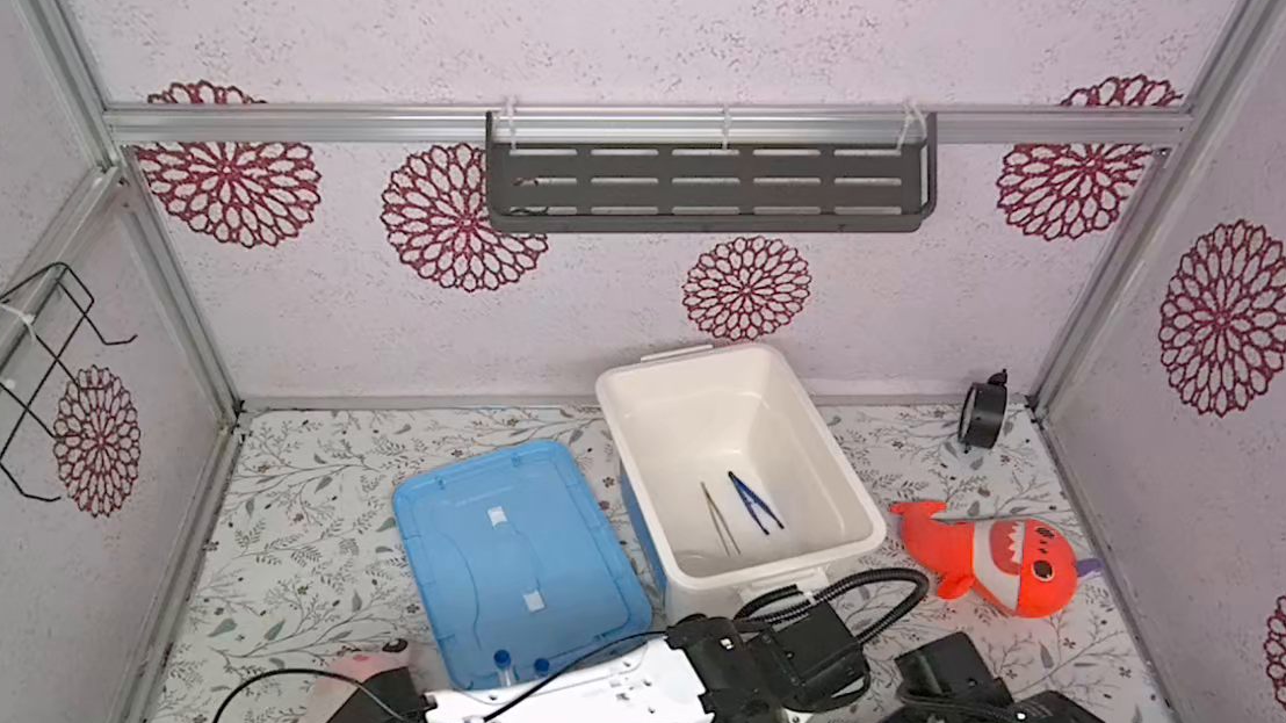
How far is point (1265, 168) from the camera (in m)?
0.879
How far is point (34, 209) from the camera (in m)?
0.859
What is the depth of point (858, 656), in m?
0.630
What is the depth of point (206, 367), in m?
1.197
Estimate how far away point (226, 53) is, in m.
0.904
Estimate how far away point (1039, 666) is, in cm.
98.0
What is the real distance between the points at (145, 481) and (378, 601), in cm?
33.8
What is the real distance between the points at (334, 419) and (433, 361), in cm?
16.3
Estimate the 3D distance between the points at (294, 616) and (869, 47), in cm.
89.9
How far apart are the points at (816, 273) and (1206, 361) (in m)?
0.451
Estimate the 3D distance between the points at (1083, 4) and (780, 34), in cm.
30.4
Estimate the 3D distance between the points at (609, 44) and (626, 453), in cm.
42.7
